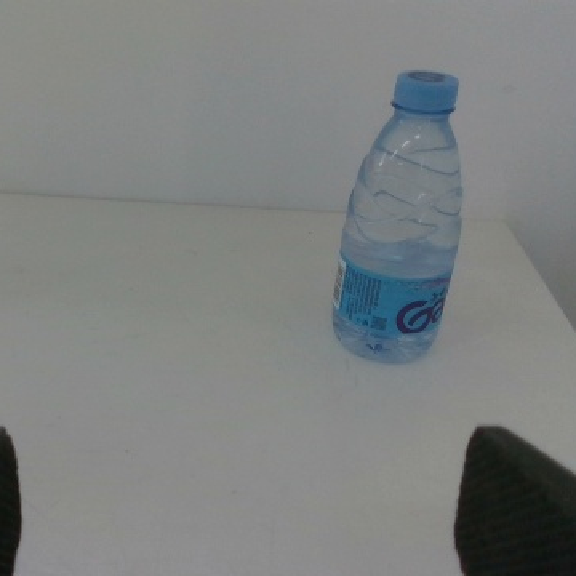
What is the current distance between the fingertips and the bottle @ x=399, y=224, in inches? 11.6
